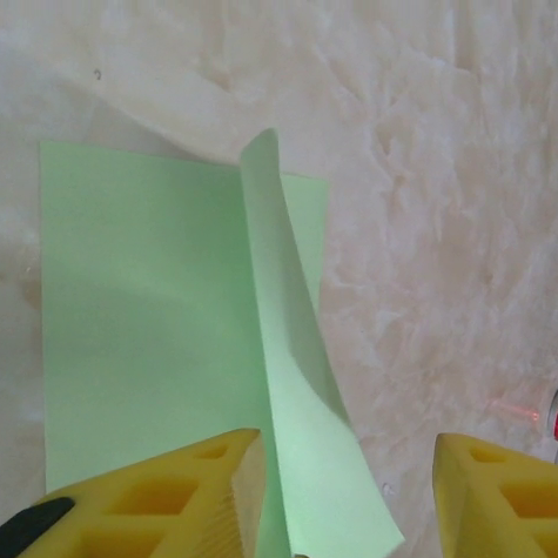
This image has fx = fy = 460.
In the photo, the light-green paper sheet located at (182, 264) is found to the left of the gripper.
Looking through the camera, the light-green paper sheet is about 13.6 cm away.
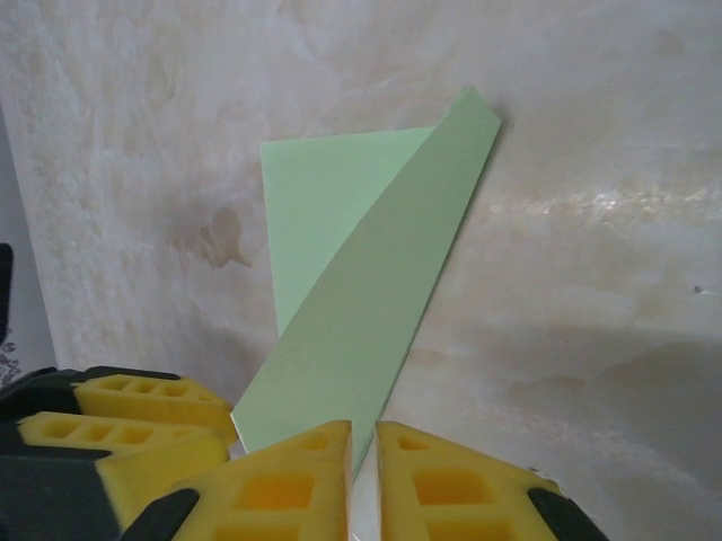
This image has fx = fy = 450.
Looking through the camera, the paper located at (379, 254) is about 13.1 cm away.
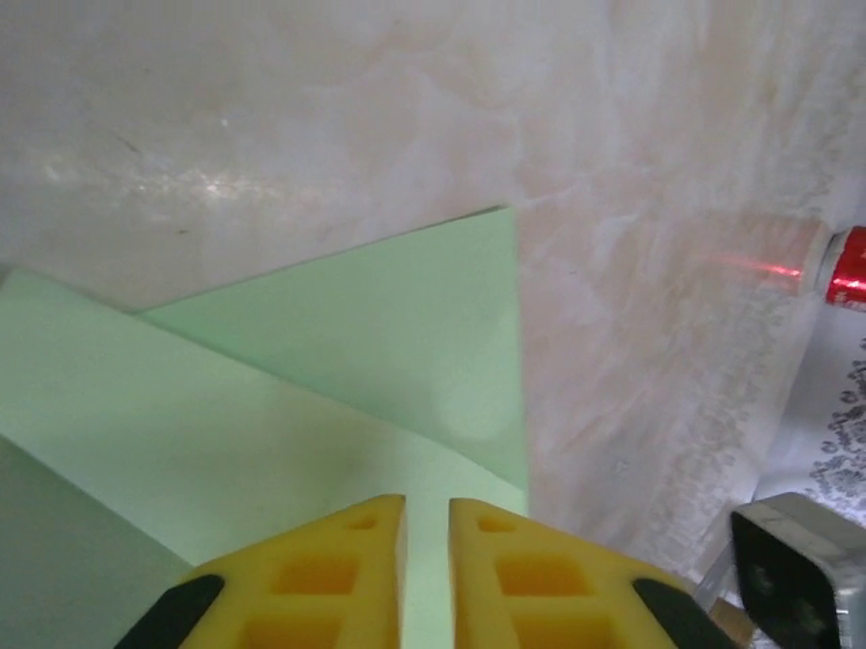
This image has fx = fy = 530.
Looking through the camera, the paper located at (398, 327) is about 9.1 cm away.
